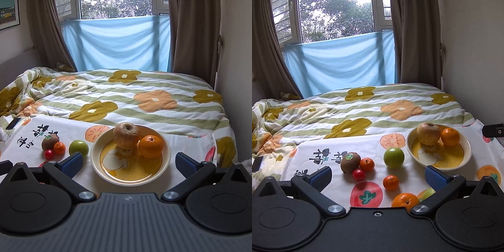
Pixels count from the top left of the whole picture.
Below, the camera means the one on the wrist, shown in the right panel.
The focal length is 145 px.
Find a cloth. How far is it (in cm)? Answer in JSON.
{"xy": [497, 155], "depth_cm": 32.7}
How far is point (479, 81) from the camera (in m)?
0.852
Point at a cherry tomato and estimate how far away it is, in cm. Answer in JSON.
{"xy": [358, 175], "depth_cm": 33.9}
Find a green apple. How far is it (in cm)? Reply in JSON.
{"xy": [394, 157], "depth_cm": 35.2}
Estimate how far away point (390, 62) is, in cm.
153.2
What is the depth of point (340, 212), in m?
0.059
